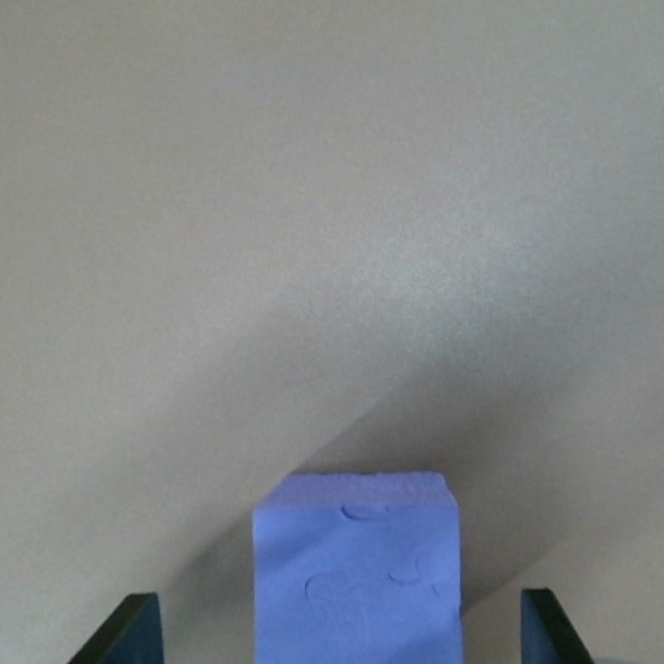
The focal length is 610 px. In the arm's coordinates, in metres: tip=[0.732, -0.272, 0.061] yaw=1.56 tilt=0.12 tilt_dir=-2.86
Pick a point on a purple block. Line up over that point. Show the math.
Purple block: at (359, 595)
Spot straight below the gripper: (346, 584)
Offset right in the image ~ 0.004 m
Offset up in the image ~ -0.003 m
Image right, in the arm's axes = (cos(yaw), sin(yaw)) = (cos(1.56), sin(1.56)) = (0.011, 1.000)
Image up, in the arm's axes = (-sin(yaw), cos(yaw)) = (-1.000, 0.011)
Move = offset right * image right + offset up * image up = 0.004 * (0.011, 1.000) + (-0.003) * (-1.000, 0.011) = (0.003, 0.004) m
Goal = tip + move = (0.732, -0.272) + (0.003, 0.004) = (0.735, -0.268) m
Length of the move = sqrt(0.003**2 + 0.004**2) = 0.005 m
Lined up before moving (within 0.02 m)? 0.005 < 0.02, so yes
